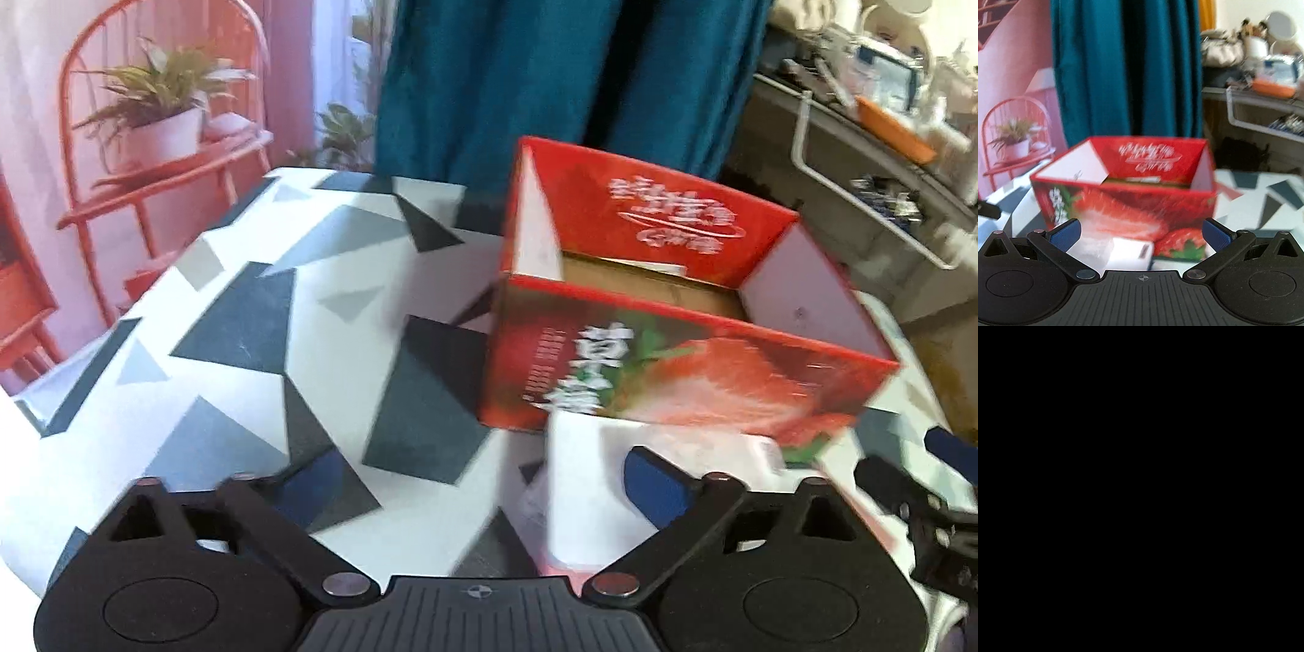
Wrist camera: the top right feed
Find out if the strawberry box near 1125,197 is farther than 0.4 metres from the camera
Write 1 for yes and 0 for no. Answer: 0
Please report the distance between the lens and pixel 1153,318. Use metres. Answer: Around 0.035 metres.
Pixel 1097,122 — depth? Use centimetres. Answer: That's 58.8 centimetres.
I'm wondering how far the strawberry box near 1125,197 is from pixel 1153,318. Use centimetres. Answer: ~20.9 centimetres
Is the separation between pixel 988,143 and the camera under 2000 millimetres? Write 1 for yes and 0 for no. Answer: 1
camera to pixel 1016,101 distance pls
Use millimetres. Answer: About 791 millimetres.
